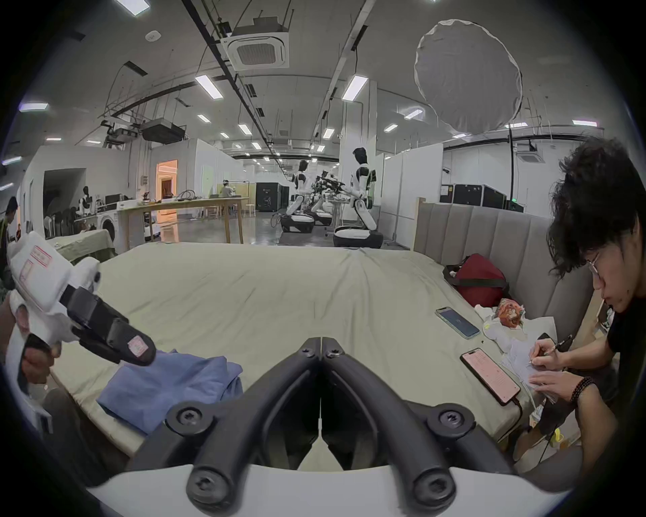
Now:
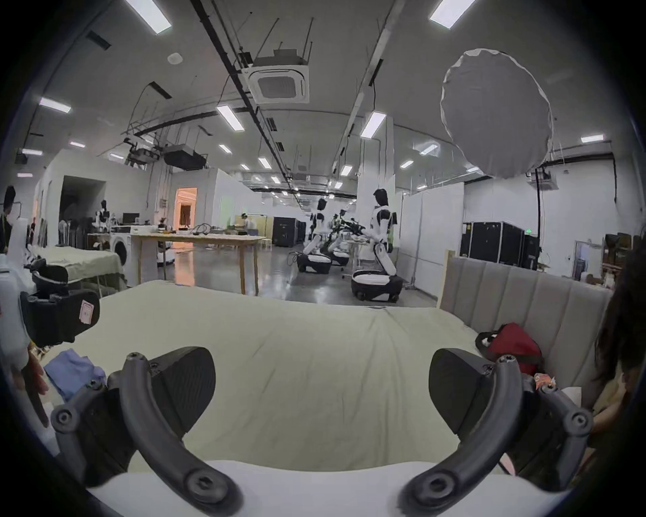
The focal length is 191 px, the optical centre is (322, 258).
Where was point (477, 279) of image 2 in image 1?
[444, 221]
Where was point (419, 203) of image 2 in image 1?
[399, 163]
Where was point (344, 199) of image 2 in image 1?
[327, 162]
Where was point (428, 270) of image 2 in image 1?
[408, 226]
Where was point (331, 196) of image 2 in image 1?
[314, 160]
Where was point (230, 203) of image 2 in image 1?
[211, 173]
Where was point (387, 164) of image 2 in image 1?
[369, 126]
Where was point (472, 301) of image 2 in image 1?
[441, 240]
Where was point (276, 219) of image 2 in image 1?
[258, 185]
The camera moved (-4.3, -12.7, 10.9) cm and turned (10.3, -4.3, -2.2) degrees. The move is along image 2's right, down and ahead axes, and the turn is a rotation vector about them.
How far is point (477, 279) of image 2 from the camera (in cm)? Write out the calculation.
Match in image 1: (444, 221)
Lens distortion: too large to triangulate
Depth by eye ≈ 75.3 cm
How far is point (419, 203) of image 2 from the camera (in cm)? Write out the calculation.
Match in image 1: (399, 163)
Lens distortion: too large to triangulate
Depth by eye ≈ 321.0 cm
